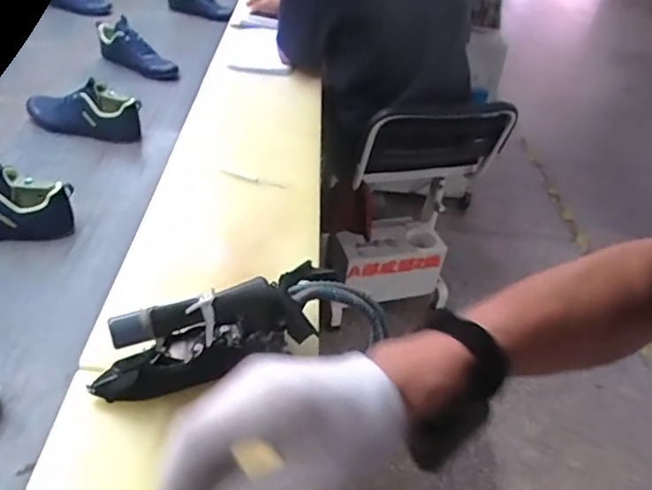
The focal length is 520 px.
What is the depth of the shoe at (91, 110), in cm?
105.9
